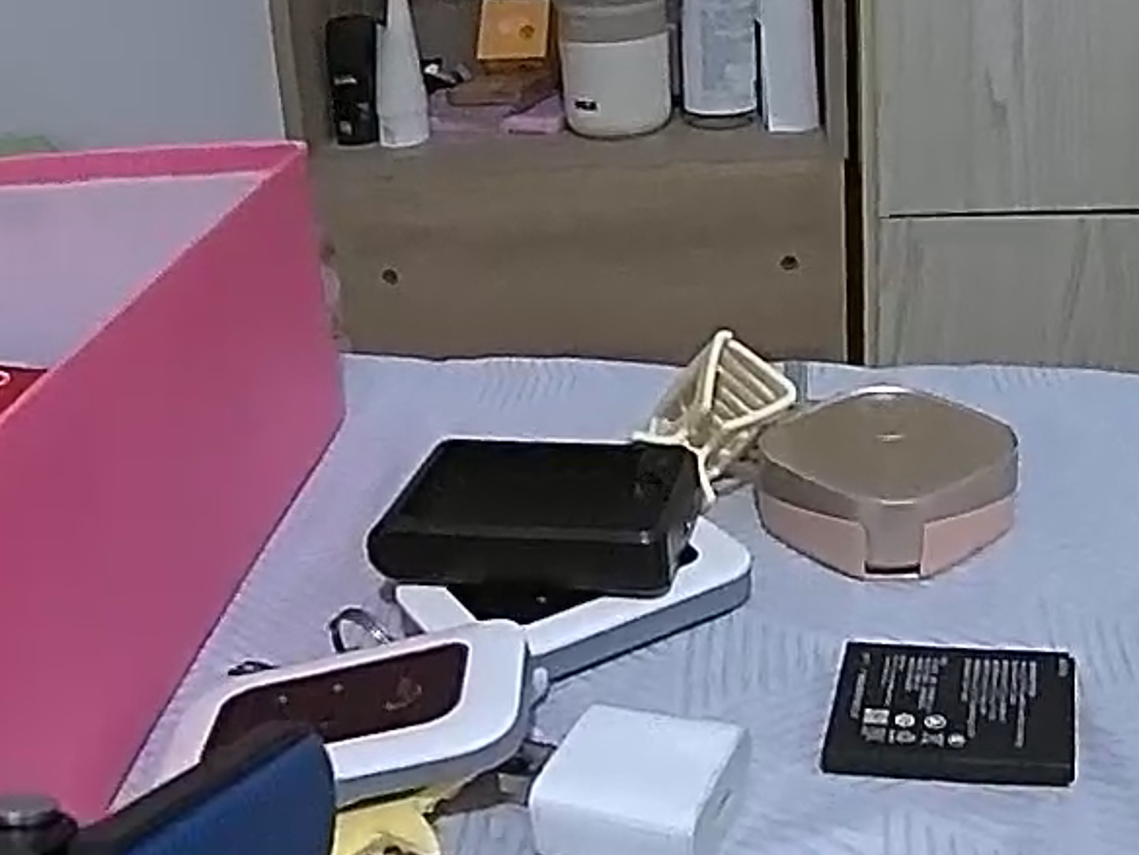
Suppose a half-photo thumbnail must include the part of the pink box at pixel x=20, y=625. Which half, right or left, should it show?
left
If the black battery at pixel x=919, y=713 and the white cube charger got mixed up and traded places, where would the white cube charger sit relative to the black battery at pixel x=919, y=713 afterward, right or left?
right
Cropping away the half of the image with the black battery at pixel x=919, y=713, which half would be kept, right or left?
left
